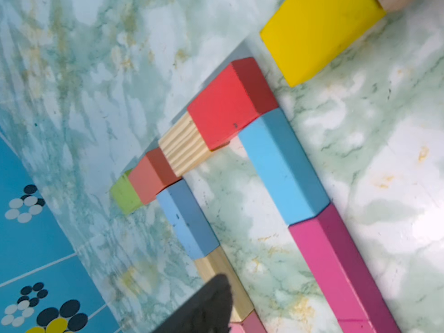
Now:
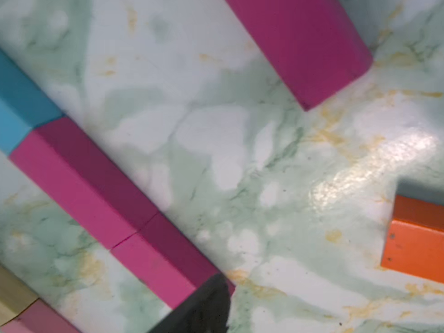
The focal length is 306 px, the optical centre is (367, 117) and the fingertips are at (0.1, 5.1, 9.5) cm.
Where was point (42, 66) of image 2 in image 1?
[327, 164]
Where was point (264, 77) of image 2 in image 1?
out of view
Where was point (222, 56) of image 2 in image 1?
out of view
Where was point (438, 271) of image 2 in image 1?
out of view
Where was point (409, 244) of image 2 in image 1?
out of view
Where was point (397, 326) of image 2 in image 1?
out of view
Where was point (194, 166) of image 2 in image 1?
[432, 279]
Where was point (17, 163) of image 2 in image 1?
[291, 231]
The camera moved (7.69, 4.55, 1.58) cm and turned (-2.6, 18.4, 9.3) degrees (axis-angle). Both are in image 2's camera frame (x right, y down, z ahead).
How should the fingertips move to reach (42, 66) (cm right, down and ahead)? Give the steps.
Match in image 1: (327, 164)
Lens distortion: small
Without the rotation = (327, 164) rotated by (2.6, -18.4, -9.3) degrees = (228, 168)
Shift in x = 228 - 42 = 186 px
Pixels from centre = 228 - 367 = -139 px
Depth = (focal length × move right - pixels from centre × move ahead) / shift = (306 × 7.69 - (-139) × 1.58) / 186 = (2353.14 - (-219.62)) / 186 = 2572.76 / 186 = 13.8 cm
Right of the camera ≈ -14.8 cm
Down from the camera ≈ -2.2 cm
From the fingertips = (right, down, depth) - fingertips = (-14.8, -2.2, 13.8) - (0.1, 5.1, 9.5) = (-14.9, -7.3, 4.3) cm
Between the fingers? no
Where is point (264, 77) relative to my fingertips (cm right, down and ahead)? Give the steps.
Match in image 1: out of view, so can't triangulate
Depth ≈ 12.3 cm
Right of the camera = (x - centre x) × depth / focal length = (264 - 367) × 12.3 / 306 = -4.1 cm
Down from the camera = (y - centre y) × depth / focal length = (77 - 117) × 12.3 / 306 = -1.6 cm
From the fingertips = (right, down, depth) - fingertips = (-4.1, -1.6, 12.3) - (0.1, 5.1, 9.5) = (-4.2, -6.7, 2.8) cm
Between the fingers? no
